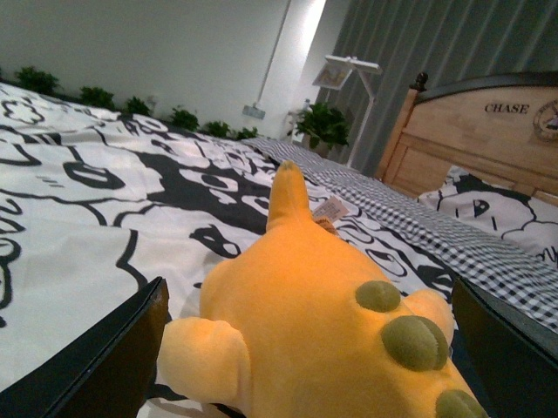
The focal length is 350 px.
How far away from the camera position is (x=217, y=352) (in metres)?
0.177

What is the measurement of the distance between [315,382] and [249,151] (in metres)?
1.259

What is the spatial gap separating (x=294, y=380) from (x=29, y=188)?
1.358 ft

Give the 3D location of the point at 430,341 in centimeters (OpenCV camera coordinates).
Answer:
(5.1, 4.4, 11.7)

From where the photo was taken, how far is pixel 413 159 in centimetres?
187.1

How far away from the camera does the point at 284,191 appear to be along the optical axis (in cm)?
27.0

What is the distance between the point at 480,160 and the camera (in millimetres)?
1547

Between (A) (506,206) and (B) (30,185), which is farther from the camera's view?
(A) (506,206)

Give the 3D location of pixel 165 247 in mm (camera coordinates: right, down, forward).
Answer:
(-121, 37, 369)

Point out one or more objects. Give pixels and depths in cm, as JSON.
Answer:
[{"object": "wooden headboard", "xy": [462, 140], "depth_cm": 163.9}, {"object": "orange-yellow plush toy", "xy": [297, 347], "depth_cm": 15.2}, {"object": "black-and-white bedcover", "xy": [87, 209], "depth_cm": 40.7}]

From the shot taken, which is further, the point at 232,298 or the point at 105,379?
the point at 232,298

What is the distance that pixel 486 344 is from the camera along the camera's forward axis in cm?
8.7

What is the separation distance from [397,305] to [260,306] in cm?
7.4

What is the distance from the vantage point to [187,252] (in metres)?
0.373

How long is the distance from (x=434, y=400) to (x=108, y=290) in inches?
10.24

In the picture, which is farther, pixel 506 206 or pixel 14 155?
pixel 506 206

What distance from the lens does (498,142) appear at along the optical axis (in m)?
1.489

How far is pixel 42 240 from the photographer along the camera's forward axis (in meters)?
0.311
